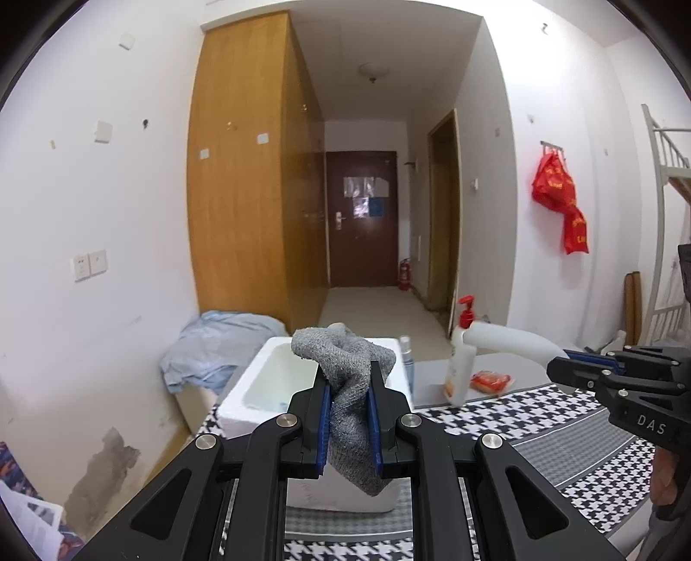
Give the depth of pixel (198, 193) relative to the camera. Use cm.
125.6

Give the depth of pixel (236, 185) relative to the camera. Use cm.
125.4

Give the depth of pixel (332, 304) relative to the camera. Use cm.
329.9

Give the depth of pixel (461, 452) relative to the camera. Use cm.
6.7

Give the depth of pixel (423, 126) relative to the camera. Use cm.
255.2

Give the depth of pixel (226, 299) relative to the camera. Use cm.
145.6

